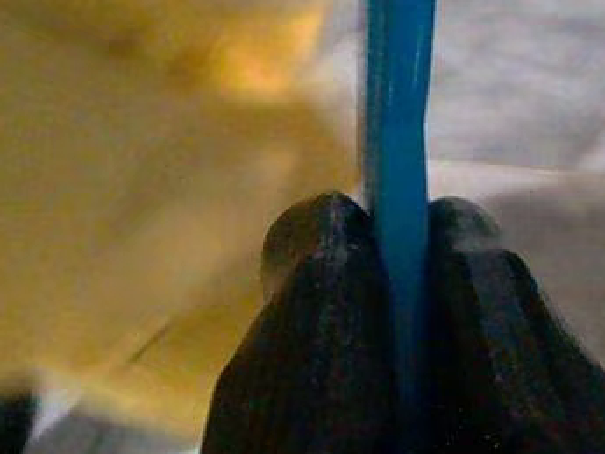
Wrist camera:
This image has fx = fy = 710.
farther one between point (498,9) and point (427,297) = Point (498,9)
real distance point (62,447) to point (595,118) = 620 mm
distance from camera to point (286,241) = 87 mm
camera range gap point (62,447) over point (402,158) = 584 mm
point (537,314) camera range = 71 mm
